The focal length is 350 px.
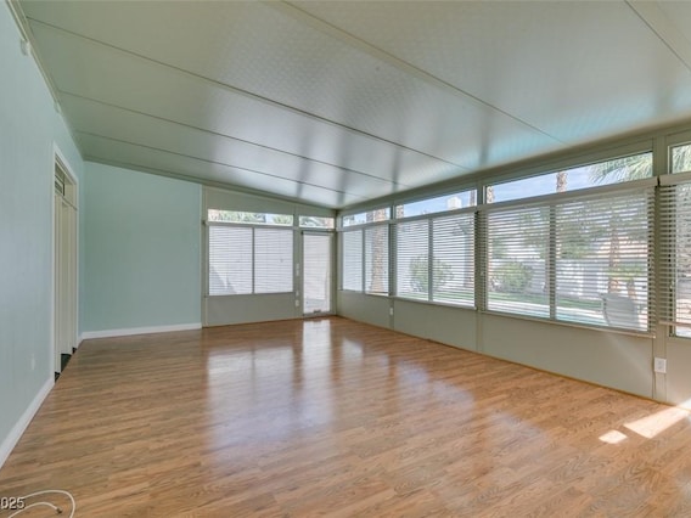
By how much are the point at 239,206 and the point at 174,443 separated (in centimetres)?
507

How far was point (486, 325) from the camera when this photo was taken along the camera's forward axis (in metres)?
4.65

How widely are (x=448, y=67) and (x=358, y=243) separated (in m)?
5.14

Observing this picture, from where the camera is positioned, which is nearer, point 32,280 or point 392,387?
point 32,280

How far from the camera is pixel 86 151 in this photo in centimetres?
504

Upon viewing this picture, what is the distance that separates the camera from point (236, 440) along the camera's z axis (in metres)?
2.40

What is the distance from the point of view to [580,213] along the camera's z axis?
367cm

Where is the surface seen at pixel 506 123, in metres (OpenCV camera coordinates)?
(1.43, -1.21, 3.10)

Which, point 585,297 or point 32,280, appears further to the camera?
point 585,297

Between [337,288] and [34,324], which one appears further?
[337,288]

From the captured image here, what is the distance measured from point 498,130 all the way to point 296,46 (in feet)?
6.67

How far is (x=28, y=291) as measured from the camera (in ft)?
8.40

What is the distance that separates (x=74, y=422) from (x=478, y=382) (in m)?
3.57

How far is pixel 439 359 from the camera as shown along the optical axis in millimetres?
4476

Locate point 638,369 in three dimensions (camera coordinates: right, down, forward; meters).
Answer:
(2.73, 1.03, 3.25)

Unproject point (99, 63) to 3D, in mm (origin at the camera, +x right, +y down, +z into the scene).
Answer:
(-1929, -1529, 2733)

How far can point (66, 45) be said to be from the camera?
2.52 metres

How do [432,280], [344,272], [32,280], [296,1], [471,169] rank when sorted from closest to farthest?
[296,1], [32,280], [471,169], [432,280], [344,272]

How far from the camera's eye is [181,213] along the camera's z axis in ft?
20.4

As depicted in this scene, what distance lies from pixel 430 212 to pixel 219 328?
14.0 feet

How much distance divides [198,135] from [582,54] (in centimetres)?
373

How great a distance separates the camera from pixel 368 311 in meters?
6.98

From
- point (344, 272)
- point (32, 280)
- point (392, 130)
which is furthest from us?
point (344, 272)
